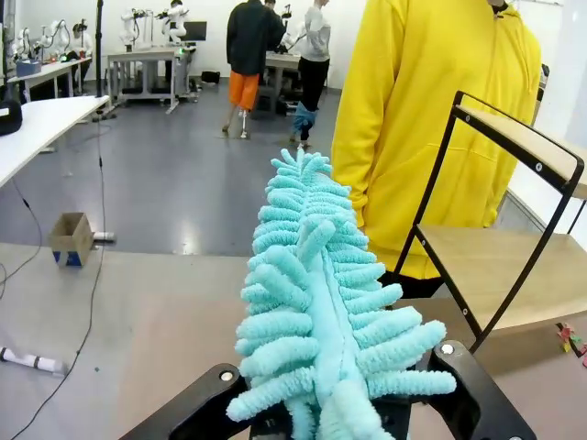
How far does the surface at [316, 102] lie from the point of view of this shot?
3.13 meters.
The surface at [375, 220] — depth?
0.71 meters.
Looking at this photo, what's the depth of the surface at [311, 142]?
3.49 meters.
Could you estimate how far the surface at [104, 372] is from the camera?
1.18 meters.
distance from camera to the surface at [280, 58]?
3.69 meters.
